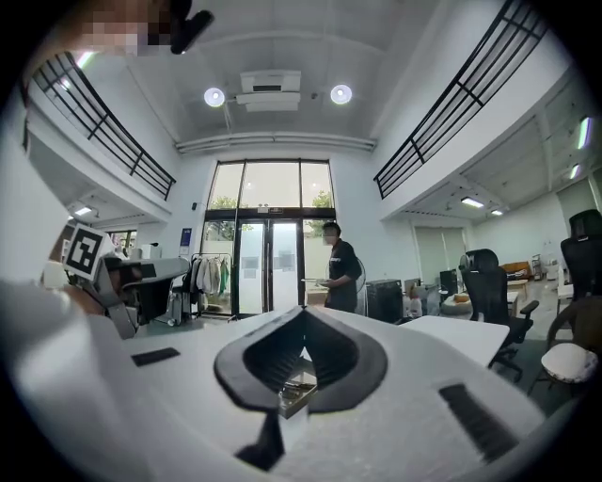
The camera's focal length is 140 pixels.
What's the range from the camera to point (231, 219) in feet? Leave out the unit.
12
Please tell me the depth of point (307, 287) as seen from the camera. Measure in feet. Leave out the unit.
11
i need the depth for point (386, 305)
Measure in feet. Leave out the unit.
7
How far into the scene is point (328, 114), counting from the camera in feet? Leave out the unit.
12
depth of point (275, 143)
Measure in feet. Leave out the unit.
12
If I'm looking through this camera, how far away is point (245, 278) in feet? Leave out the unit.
10
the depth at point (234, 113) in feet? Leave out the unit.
11
